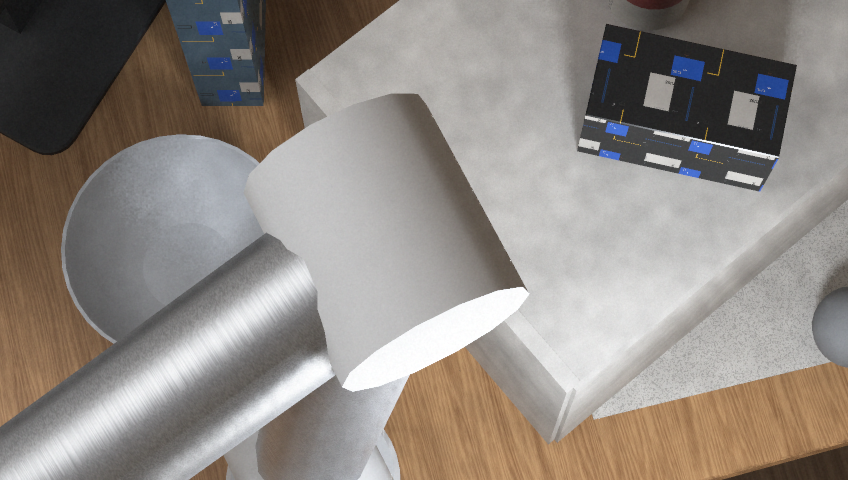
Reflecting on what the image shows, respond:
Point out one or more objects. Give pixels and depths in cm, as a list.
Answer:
- box (687, 108): 130.0 cm

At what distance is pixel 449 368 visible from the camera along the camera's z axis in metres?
1.550

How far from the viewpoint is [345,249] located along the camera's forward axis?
2.994ft

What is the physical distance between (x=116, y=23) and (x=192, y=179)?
0.531 ft

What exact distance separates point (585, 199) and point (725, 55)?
14.6cm

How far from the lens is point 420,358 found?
969 mm

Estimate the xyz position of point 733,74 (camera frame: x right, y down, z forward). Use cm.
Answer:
(21.4, -11.4, 130.7)

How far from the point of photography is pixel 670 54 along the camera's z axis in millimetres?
1311

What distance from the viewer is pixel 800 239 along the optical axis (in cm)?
157.8

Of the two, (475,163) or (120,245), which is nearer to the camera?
(475,163)

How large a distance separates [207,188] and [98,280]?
0.388 feet

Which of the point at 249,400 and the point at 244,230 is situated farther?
the point at 244,230

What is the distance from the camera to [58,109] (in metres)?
1.602

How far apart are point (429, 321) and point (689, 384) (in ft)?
2.242

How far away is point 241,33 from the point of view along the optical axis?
1455 mm

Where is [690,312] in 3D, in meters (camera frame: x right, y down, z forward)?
(0.202, 0.055, 1.435)

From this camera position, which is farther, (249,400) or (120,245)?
(120,245)

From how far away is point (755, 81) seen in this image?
1.305 metres
